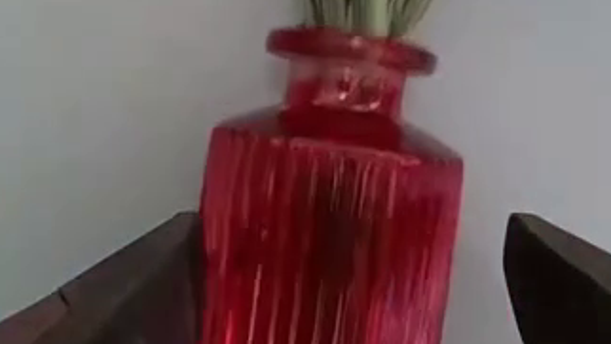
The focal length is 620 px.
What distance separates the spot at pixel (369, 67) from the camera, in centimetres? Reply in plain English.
Measured from the camera, the spot at pixel (369, 67) is 11.0 cm away.
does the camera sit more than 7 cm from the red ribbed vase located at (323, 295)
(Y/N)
Y
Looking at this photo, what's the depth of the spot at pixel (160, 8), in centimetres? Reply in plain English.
The depth at the spot at pixel (160, 8) is 15.2 cm.
